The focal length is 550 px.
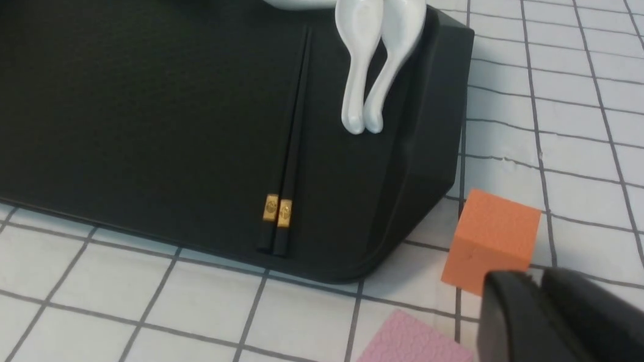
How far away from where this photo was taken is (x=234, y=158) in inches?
13.19

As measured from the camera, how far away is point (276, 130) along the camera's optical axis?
0.357 m

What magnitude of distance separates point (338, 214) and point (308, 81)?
128 mm

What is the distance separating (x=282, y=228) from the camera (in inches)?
11.61

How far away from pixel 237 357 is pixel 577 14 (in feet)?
1.388

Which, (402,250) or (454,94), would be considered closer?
(402,250)

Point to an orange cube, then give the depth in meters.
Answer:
[491, 235], 0.252 meters

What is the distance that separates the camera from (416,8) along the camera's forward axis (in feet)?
1.377

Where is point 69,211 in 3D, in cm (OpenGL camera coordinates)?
(-13.5, -1.6, -29.1)

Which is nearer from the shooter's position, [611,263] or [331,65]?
[611,263]

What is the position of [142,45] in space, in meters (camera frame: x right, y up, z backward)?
(-0.137, 0.104, -0.418)

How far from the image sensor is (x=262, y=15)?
1.512ft

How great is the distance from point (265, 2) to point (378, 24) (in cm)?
10.8

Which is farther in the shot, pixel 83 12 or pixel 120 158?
pixel 83 12

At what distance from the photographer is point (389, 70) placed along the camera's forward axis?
38.6 centimetres

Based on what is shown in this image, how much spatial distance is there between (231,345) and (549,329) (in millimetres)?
181

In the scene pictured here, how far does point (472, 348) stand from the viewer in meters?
0.254

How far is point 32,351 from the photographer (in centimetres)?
24.1

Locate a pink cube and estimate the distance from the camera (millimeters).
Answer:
[411, 354], 214 millimeters
